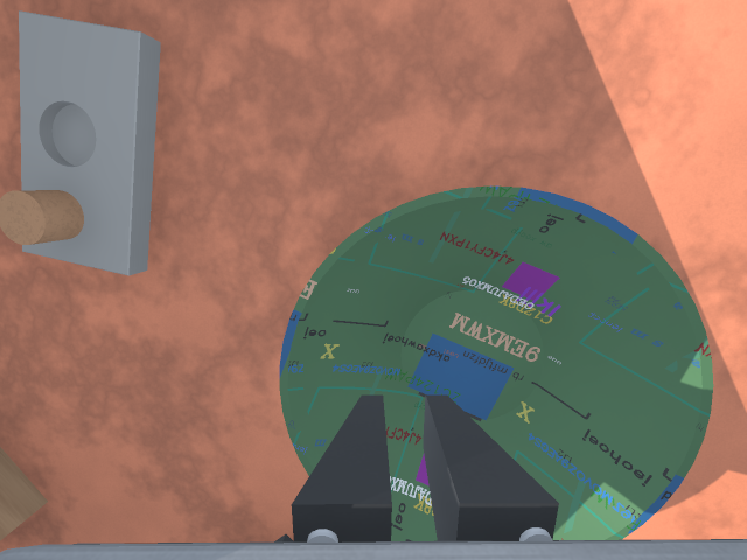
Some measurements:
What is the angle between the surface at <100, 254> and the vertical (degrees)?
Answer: 90
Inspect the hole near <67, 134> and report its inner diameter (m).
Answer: 0.025
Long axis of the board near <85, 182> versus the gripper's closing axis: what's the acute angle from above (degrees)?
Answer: 80
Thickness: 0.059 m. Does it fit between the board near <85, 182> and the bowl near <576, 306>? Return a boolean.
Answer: True
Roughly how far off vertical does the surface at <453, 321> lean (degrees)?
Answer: 90
